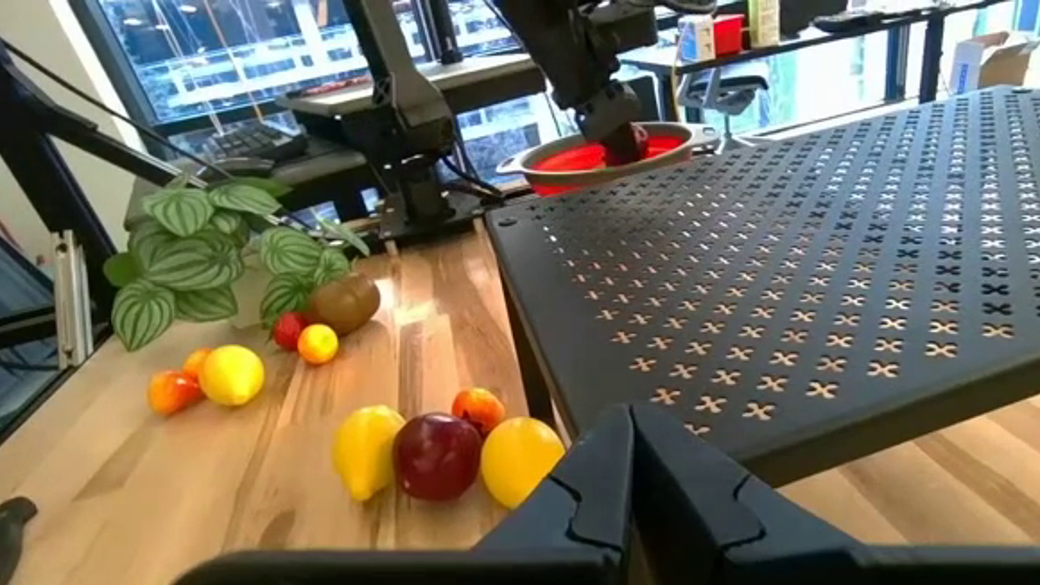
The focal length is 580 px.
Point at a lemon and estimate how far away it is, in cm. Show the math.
Location: (234, 366)
Endpoints: (232, 345), (232, 404)
Size in pixels = 404 - 345 = 59 px
Real size ~ 4.7 cm
Distance = focal length * real size / size in pixels = 580 * 4.7 / 59 = 46.2 cm
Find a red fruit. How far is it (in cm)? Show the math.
Location: (436, 440)
Endpoints: (437, 413), (437, 499)
Size in pixels = 499 - 413 = 86 px
Real size ~ 4.5 cm
Distance = focal length * real size / size in pixels = 580 * 4.5 / 86 = 30.3 cm
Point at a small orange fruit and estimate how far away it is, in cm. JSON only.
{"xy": [316, 349], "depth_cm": 49.2}
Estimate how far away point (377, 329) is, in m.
0.55
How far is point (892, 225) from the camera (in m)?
0.21
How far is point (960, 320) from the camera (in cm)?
15.2
